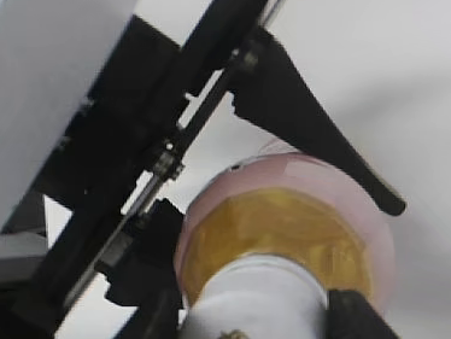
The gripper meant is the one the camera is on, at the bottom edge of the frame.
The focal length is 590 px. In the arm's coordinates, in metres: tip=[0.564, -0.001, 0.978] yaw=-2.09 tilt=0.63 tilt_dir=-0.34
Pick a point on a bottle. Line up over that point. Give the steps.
Bottle: at (256, 293)
Where the gripper would land: (255, 335)
Gap right in the picture: about 0.003 m
Gap up in the picture: about 0.007 m
Picture right, in the arm's axes = (cos(yaw), sin(yaw)) = (cos(-2.09), sin(-2.09)) = (-0.496, -0.868)
Picture up, in the arm's axes = (-sin(yaw), cos(yaw)) = (0.868, -0.496)
Move = gap right * picture right + gap up * picture up = 0.003 * (-0.496, -0.868) + 0.007 * (0.868, -0.496) = (0.005, -0.006) m
Goal = tip + move = (0.564, -0.001) + (0.005, -0.006) = (0.569, -0.007) m
Length of the move = sqrt(0.005^2 + (-0.006)^2) = 0.008 m
Lined up already (within 0.02 m)? 0.008 < 0.02, so yes
